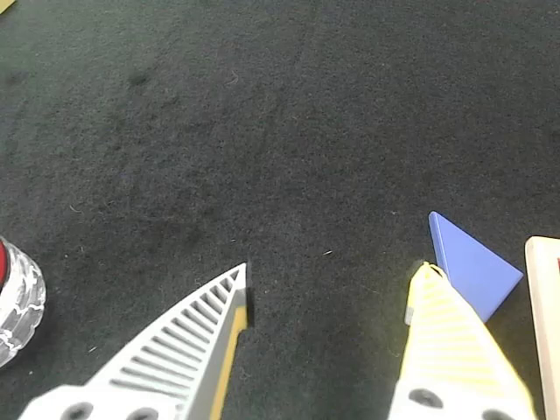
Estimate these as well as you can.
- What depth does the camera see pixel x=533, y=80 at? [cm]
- around 25.2 centimetres
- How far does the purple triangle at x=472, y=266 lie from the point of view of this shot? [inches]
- around 6.9 inches
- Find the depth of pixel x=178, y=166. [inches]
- around 8.9 inches
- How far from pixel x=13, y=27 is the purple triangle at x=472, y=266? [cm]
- around 37.0 centimetres
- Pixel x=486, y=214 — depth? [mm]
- around 200 millimetres
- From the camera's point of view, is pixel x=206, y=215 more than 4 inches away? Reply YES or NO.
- YES
